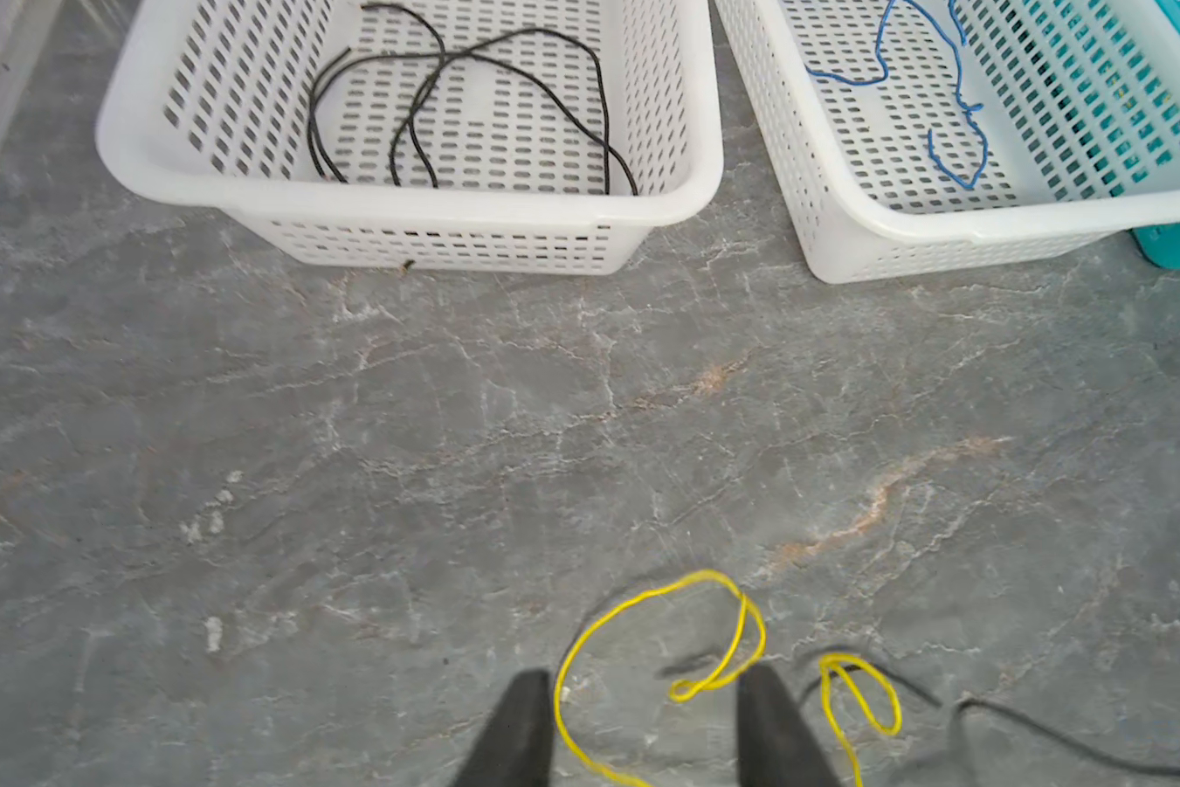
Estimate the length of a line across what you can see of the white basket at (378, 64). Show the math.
True size ~ 26.7 cm
Endpoints: (119, 64), (713, 64)
Size in pixels = 713 - 119 = 594 px
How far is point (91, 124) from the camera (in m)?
0.364
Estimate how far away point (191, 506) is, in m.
0.287
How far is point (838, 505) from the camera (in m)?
0.329
